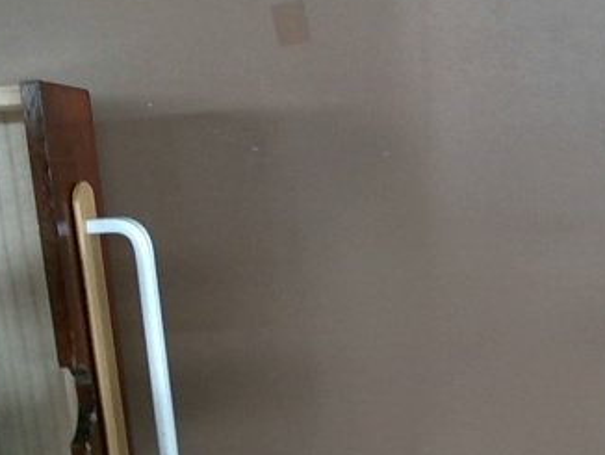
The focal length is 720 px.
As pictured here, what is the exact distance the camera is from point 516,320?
1.836 feet

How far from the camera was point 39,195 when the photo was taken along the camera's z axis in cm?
36.8

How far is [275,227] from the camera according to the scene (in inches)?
21.87

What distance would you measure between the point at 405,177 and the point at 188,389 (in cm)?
23.9

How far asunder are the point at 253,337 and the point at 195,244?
0.09 m

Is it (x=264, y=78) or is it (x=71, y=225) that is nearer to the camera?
(x=71, y=225)

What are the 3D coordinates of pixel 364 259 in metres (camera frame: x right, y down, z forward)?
(0.049, 0.025, 0.557)

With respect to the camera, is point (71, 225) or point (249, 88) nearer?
point (71, 225)

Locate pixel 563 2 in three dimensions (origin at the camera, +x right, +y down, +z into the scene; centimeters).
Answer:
(19.4, -16.7, 52.2)

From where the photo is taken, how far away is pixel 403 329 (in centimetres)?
56.4

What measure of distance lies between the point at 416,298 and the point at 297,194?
0.12 meters

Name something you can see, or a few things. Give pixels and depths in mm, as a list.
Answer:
- white handle (160, 374): 409 mm

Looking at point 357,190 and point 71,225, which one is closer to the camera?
point 71,225

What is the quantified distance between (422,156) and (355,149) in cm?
5.1

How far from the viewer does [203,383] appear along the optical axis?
0.58m

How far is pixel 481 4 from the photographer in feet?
1.72

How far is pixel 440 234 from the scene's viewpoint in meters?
0.55

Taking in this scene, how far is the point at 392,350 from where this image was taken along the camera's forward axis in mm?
567
